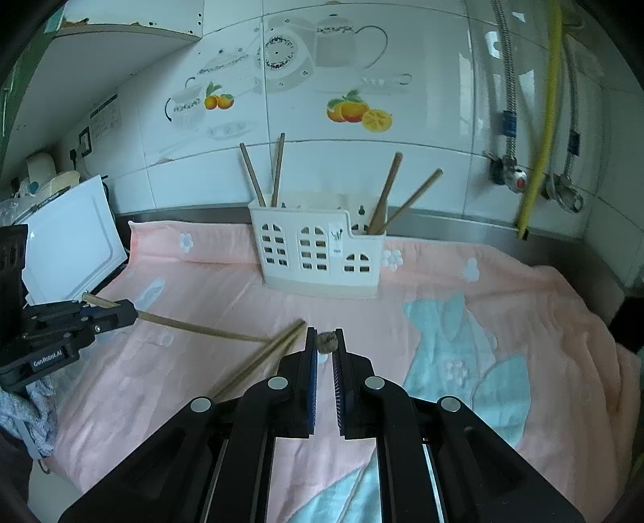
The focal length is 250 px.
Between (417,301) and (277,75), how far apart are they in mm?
427

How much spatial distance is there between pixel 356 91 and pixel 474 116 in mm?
187

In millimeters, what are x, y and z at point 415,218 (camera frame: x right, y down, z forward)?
(151, -88, 370)

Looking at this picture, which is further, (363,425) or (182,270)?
(182,270)

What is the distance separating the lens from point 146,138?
15.35 inches

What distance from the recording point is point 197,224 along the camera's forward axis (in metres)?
0.45

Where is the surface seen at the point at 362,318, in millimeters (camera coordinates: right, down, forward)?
(59, 64, 345)

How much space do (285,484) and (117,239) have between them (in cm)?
63.4

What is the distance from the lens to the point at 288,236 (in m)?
0.34

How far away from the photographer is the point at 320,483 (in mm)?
166

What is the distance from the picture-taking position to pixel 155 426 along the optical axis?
0.20 metres

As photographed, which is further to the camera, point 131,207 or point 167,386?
point 131,207

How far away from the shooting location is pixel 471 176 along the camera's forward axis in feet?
1.07

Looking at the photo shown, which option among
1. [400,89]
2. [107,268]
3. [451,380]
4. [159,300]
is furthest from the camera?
[107,268]

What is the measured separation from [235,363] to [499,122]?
20.67 inches

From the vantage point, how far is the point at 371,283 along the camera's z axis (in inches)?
14.42

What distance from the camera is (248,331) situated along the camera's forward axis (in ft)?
1.08

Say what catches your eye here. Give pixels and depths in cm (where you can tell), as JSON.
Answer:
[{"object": "white board", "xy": [69, 246]}, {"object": "holder", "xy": [318, 250], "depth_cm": 34.4}, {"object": "tiled wall", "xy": [423, 169], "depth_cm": 34.3}]
